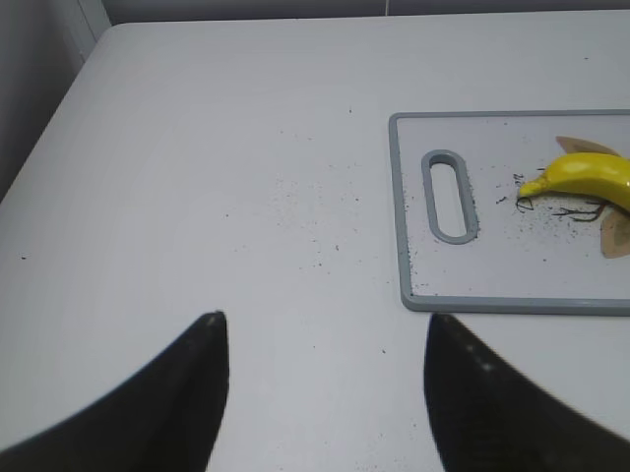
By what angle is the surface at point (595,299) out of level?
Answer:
Approx. 1 degree.
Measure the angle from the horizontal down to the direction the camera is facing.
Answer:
Approx. 53 degrees.
